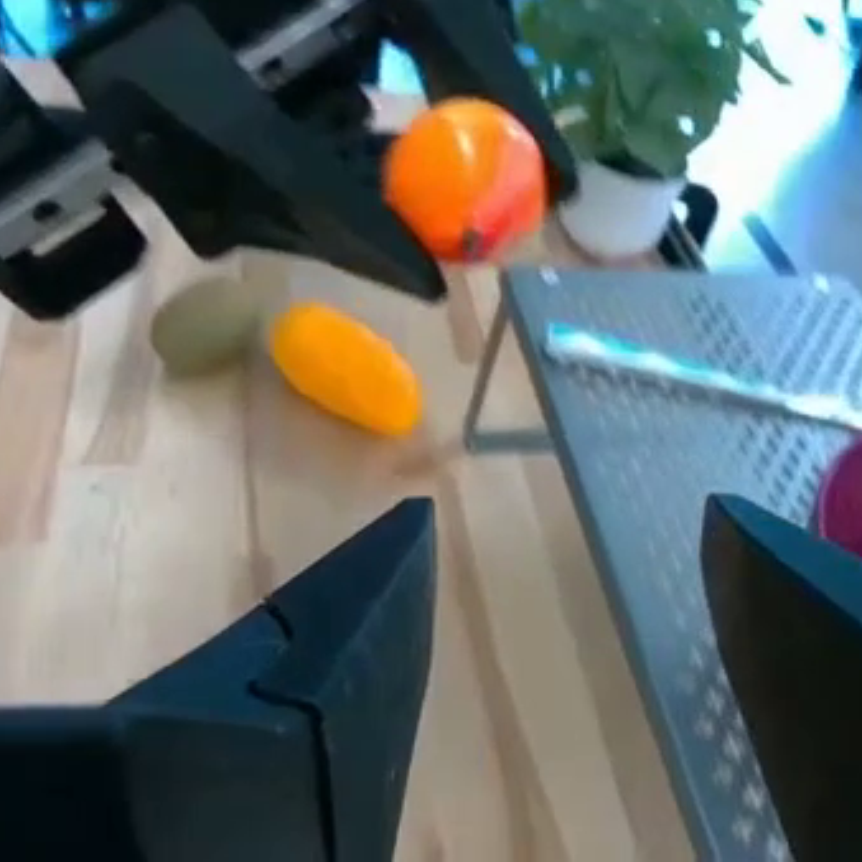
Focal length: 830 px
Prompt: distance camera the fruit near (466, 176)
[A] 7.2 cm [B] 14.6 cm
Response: B

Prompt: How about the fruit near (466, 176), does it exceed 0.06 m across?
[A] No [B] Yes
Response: A

